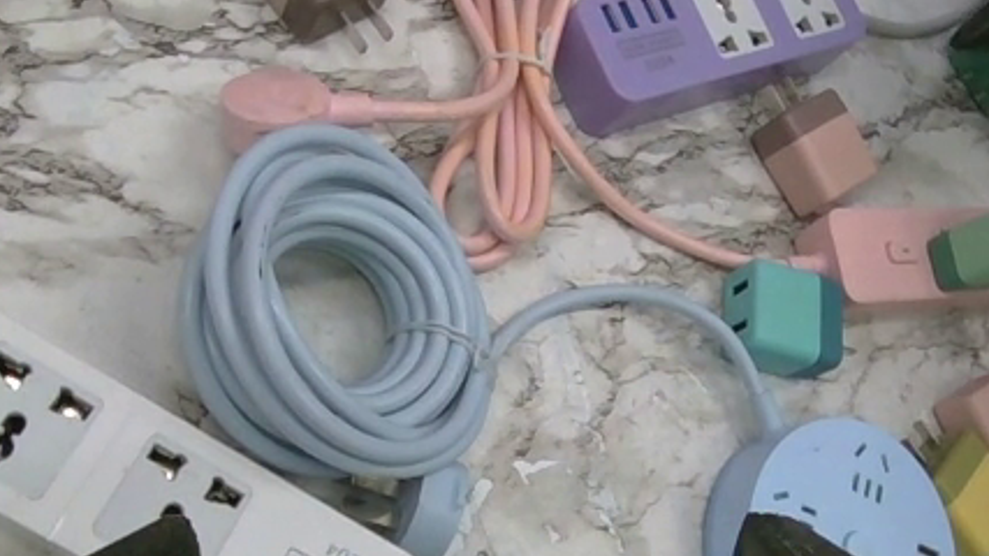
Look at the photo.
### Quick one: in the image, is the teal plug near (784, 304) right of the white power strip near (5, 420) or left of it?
Right.

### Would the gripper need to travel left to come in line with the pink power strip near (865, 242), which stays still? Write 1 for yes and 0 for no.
0

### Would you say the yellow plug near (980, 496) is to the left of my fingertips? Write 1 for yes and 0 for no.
0

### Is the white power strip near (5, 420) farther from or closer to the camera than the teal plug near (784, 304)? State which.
Closer.

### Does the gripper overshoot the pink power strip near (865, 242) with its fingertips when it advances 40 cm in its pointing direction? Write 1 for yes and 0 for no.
1

